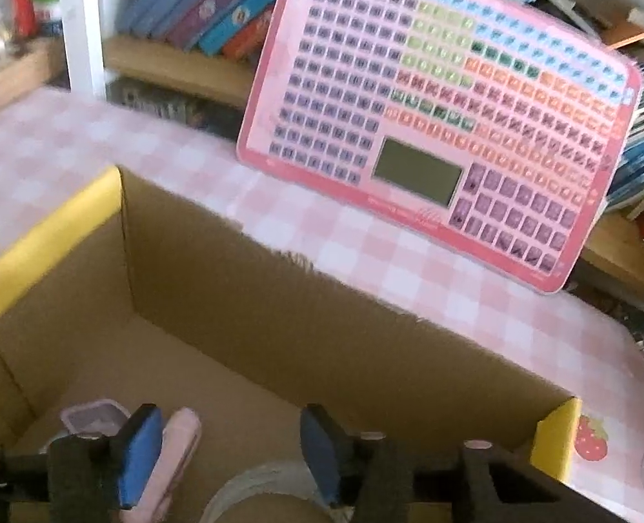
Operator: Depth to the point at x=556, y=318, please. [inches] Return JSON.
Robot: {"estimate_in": 15.1}
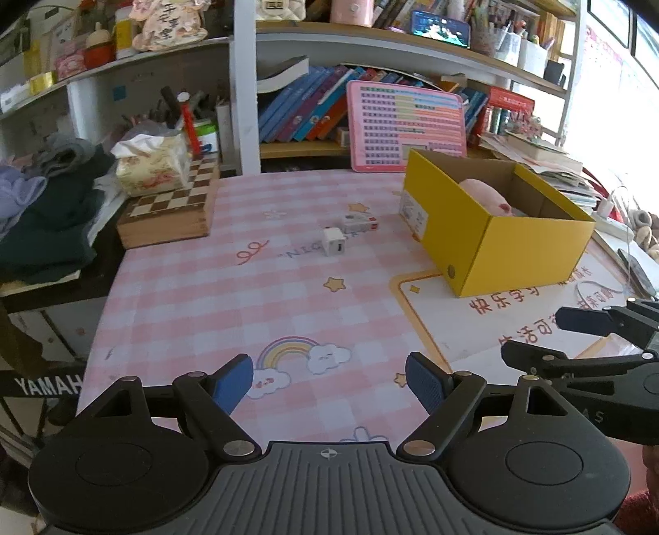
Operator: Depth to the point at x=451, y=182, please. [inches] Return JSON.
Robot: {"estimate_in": 13.6}
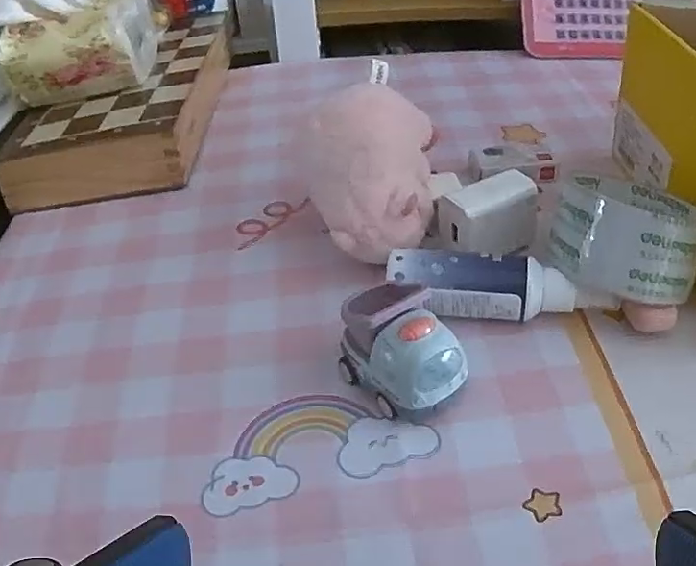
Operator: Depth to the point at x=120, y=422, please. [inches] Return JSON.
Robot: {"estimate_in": 13.2}
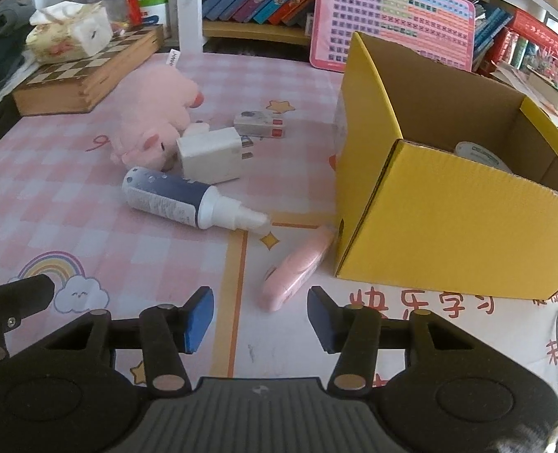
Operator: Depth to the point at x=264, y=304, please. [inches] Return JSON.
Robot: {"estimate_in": 7.6}
